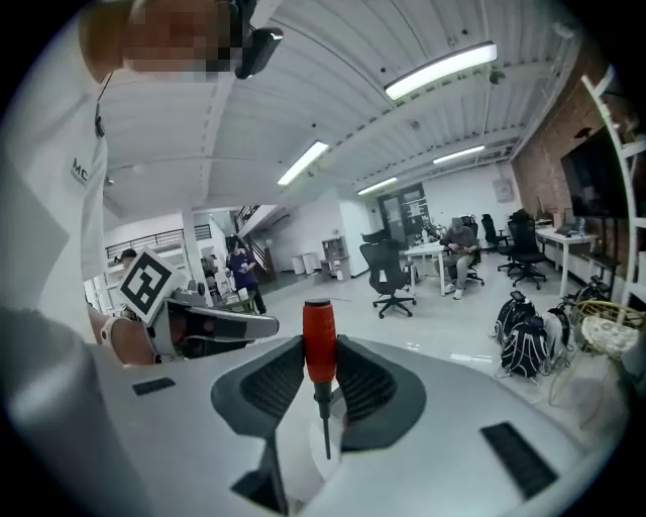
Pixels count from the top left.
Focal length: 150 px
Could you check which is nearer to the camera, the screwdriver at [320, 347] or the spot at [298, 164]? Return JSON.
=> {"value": "screwdriver at [320, 347]"}
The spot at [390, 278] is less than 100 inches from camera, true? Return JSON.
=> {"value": true}
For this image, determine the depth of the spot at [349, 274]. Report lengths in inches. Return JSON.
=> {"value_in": 160.1}
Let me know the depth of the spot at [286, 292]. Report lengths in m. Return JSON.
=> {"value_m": 3.730}
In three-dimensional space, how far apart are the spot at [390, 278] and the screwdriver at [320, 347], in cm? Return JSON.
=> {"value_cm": 185.0}
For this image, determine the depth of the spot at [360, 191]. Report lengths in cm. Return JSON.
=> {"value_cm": 377.4}
